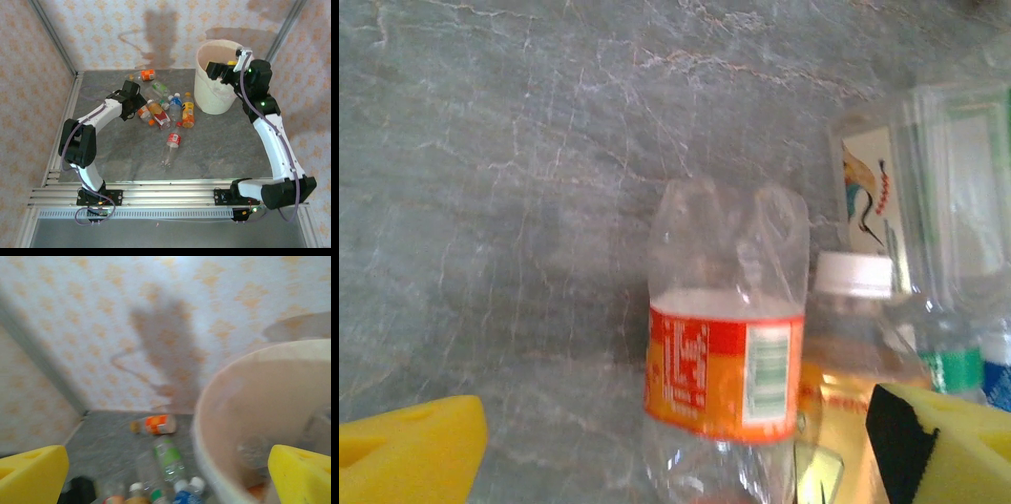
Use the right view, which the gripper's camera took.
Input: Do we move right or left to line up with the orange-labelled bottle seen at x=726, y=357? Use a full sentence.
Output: In this image, the orange-labelled bottle seen at x=726, y=357 sits on the gripper's right.
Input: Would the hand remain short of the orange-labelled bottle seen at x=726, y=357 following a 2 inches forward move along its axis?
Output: No.
